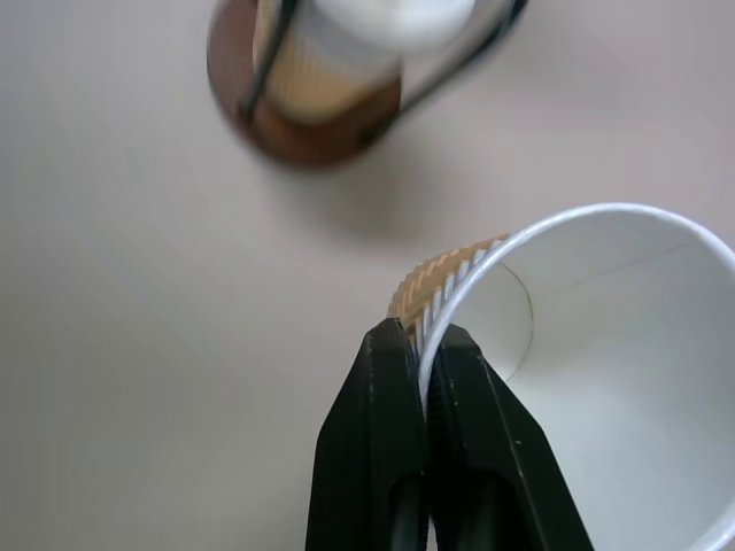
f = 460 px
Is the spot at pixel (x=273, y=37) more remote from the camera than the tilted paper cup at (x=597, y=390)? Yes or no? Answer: Yes
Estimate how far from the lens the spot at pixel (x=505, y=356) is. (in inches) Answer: 5.6 inches
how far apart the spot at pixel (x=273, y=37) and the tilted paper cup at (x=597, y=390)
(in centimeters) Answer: 15.8 centimeters
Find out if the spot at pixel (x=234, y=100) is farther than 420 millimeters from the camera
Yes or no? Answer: No
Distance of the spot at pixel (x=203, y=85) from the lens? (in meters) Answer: 0.229 meters
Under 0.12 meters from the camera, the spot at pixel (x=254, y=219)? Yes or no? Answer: No
